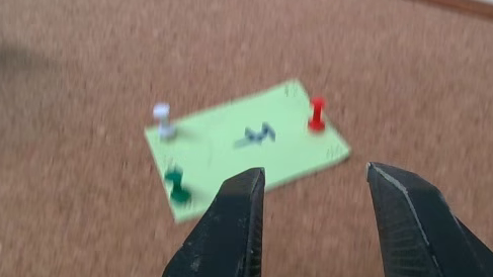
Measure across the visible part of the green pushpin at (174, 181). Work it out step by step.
Physical size ≈ 1.4 cm
Endpoints: (170, 169), (182, 202)
Apparent size = √((182 − 170)² + (202 − 169)²) = 35 px
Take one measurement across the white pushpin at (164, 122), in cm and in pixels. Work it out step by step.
Physical size ≈ 1.6 cm
Endpoints: (159, 103), (168, 138)
Apparent size = √((168 − 159)² + (138 − 103)²) = 36 px
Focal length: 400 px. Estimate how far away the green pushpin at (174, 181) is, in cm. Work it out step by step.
Distance = focal length × physical size ÷ apparent size = 400 × 1.4 ÷ 35 = 16.0 cm
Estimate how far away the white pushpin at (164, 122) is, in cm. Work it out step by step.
Distance = focal length × physical size ÷ apparent size = 400 × 1.6 ÷ 36 = 17.8 cm
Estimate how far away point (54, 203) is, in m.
0.15
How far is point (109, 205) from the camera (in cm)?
15.1
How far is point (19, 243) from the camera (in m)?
0.14
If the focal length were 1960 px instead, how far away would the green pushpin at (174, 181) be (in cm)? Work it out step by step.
Distance = focal length × physical size ÷ apparent size = 1960 × 1.4 ÷ 35 = 78.4 cm
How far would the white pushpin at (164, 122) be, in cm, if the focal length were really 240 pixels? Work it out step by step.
Distance = focal length × physical size ÷ apparent size = 240 × 1.6 ÷ 36 = 10.7 cm
